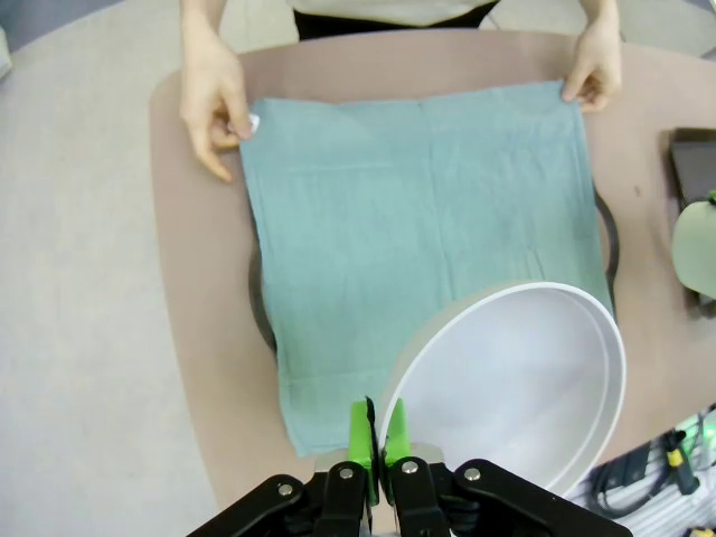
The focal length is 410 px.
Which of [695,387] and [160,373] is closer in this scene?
[695,387]

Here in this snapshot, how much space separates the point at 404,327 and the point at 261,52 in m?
0.355

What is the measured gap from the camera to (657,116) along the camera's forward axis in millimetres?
516

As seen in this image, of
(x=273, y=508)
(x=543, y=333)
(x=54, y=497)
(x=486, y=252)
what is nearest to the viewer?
(x=273, y=508)

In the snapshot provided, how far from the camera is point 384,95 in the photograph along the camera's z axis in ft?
1.449

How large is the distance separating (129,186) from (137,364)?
0.517 meters

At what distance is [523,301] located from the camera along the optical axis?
14.7 centimetres

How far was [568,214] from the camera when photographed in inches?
17.87

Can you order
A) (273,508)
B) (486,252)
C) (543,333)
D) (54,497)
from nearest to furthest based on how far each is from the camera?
(273,508)
(543,333)
(486,252)
(54,497)

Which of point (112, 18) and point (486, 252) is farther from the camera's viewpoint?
point (112, 18)

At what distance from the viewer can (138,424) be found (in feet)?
3.369

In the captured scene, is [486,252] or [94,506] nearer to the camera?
[486,252]

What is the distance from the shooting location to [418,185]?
430 mm

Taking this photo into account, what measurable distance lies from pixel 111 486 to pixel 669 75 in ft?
5.838

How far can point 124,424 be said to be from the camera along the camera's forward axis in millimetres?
1018

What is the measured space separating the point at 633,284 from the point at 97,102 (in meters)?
1.453

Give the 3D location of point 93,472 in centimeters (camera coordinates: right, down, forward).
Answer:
(-81.2, 61.5, 98.9)

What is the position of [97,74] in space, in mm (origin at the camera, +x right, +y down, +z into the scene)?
(-836, -668, 1034)

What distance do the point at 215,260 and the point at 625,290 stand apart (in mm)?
547

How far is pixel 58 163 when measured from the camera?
99.6 cm

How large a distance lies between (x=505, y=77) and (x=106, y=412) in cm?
126.4

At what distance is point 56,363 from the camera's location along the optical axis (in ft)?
3.192

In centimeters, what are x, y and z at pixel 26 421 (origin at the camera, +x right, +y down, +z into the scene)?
(-104.3, 46.2, 93.9)
